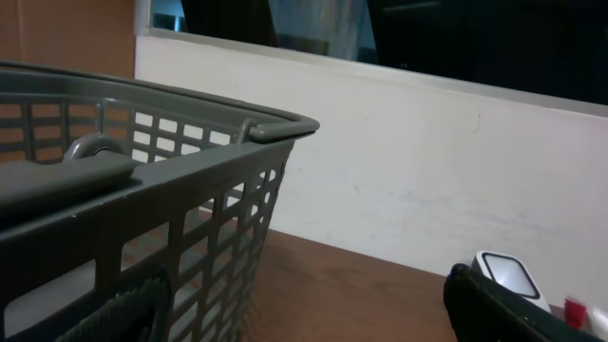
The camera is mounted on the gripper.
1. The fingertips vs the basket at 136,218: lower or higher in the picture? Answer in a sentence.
The fingertips are lower in the picture.
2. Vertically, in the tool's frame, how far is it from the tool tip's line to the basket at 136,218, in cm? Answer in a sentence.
Seen from the wrist camera, the basket at 136,218 sits off the gripper axis vertically, at 2.2 cm up.
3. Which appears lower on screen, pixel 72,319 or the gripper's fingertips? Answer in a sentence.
Pixel 72,319 is lower in the image.
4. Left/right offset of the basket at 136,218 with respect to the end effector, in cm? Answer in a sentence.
Relative to the jaws, the side-to-side position of the basket at 136,218 is 4.7 cm left.
